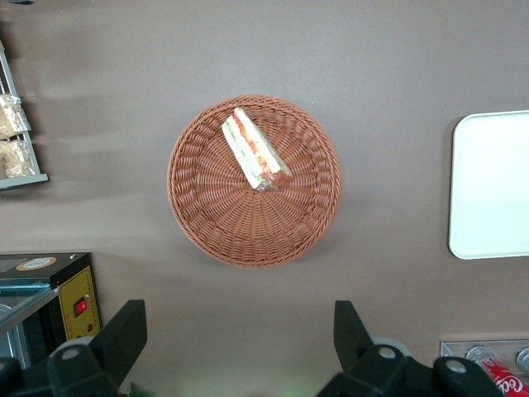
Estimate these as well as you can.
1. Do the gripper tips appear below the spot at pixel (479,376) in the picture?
No.
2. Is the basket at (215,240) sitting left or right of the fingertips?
From what I can see, left.
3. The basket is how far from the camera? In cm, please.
I'd say 58.0 cm.
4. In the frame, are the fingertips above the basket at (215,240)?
No.
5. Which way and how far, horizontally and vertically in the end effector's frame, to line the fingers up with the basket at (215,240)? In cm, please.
The gripper should go 7.8 cm to the left and 8.4 cm down.
